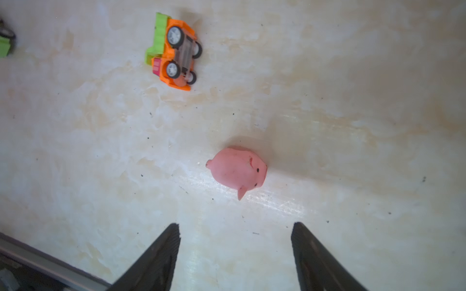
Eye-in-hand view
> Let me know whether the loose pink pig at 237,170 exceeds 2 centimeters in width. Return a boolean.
True
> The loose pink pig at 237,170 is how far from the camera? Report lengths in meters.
0.13 meters
